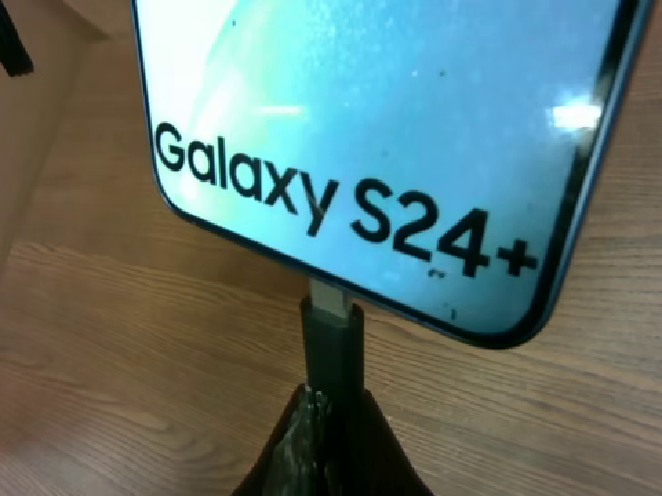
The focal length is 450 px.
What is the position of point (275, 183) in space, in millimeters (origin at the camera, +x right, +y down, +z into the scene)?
(-9, -10, 69)

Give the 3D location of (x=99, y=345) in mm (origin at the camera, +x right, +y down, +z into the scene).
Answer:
(-297, 125, 583)

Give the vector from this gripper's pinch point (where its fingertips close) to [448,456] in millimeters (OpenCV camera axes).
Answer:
(91, 131, 256)

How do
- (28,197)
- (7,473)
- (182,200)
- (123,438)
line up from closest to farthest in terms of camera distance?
(182,200) < (123,438) < (7,473) < (28,197)

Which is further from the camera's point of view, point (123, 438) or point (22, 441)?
point (22, 441)

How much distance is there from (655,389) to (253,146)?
1.143 ft

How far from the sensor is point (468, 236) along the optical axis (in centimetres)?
5.4

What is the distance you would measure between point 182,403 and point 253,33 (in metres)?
0.50

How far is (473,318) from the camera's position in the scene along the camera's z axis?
5.7cm

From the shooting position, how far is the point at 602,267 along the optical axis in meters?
0.34

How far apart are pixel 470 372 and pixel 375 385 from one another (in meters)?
0.09

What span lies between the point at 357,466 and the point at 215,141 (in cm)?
5.4

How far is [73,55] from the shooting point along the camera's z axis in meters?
0.82

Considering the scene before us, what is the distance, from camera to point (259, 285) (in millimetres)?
487

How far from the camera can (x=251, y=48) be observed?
2.51 inches

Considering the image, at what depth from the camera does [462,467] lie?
0.34m

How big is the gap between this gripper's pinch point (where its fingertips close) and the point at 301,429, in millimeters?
24

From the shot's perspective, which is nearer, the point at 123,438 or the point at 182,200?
the point at 182,200

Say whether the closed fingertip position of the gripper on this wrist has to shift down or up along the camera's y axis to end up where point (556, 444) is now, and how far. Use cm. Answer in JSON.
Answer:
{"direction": "down", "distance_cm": 10.9}

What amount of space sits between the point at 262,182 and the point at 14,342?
776mm

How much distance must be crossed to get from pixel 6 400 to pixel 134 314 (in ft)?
0.87

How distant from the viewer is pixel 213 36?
0.220ft

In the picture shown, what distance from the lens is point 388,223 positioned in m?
0.06

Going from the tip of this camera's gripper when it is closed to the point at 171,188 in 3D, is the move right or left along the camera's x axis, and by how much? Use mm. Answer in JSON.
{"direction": "left", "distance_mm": 33}

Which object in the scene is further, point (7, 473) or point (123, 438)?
point (7, 473)

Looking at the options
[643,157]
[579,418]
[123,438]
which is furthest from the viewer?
[123,438]

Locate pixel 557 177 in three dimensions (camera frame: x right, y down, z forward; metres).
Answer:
(0.024, -0.008, 0.047)
